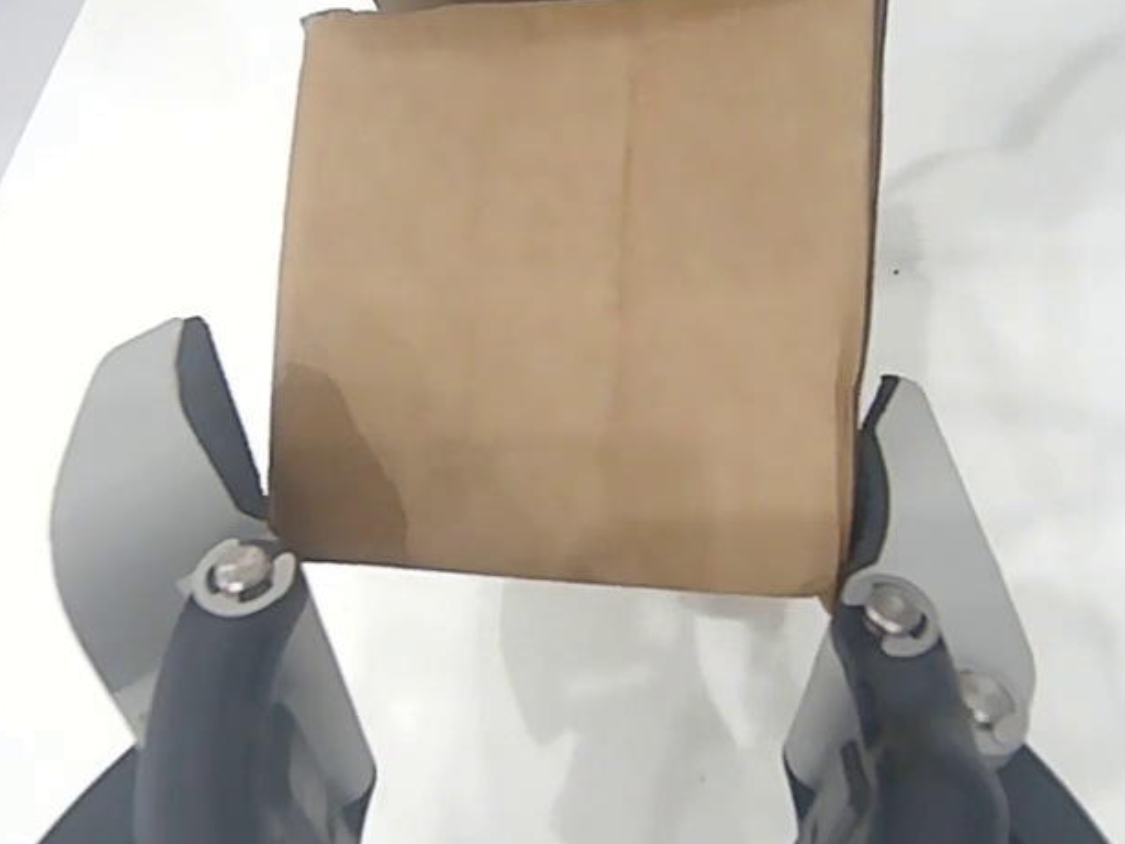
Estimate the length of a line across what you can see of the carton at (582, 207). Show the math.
Physical span ≈ 8.0 cm
Edges: (288, 187), (872, 227)
Span in the image = √((872 - 288)² + (227 - 187)²) = 585 px
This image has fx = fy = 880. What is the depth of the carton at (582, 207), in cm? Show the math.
Depth = focal length · physical span / span in the image = 880 · 8.0 / 585 = 12.0 cm
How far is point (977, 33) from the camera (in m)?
0.22
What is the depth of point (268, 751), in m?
0.08
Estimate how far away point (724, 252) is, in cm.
11.3
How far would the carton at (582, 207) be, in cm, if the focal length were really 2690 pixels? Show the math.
Depth = focal length · physical span / span in the image = 2690 · 8.0 / 585 = 36.8 cm
